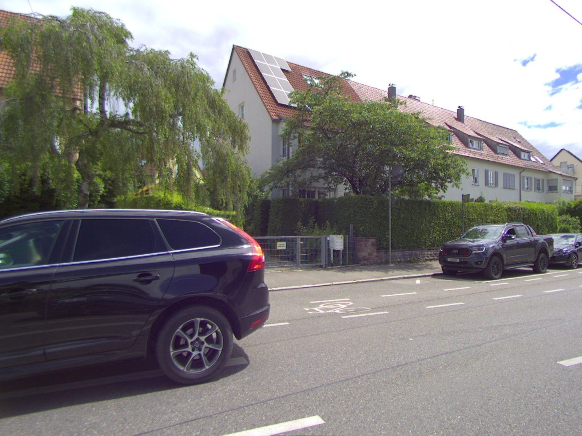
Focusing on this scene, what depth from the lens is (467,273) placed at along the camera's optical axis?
12.1 m

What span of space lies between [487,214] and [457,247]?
8.20 metres

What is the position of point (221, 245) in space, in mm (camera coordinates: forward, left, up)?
(3737, 714, -271)

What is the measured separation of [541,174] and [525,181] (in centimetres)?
382

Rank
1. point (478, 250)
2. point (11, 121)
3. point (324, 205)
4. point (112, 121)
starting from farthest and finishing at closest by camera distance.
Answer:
point (324, 205) > point (478, 250) > point (112, 121) > point (11, 121)

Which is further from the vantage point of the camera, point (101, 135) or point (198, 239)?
point (101, 135)

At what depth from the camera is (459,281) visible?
10082mm

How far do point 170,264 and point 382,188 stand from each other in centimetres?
1471

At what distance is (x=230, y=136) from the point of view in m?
13.5

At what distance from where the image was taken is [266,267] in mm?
3797

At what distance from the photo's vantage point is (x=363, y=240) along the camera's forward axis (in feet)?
44.4

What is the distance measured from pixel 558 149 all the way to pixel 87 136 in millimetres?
62595

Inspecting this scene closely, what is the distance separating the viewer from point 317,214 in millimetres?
16094

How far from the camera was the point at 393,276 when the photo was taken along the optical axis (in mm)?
11432

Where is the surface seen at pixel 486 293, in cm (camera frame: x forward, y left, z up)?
(801, -449, -167)

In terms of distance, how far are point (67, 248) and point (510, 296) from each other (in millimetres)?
8242

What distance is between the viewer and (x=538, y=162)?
4090cm

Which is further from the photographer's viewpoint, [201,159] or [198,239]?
[201,159]

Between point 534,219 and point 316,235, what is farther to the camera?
point 534,219

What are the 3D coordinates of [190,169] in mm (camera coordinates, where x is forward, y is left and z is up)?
(9355, 2584, 1212)

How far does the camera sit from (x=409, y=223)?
50.0 feet

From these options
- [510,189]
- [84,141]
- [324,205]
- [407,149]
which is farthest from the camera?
[510,189]

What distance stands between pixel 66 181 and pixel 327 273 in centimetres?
752
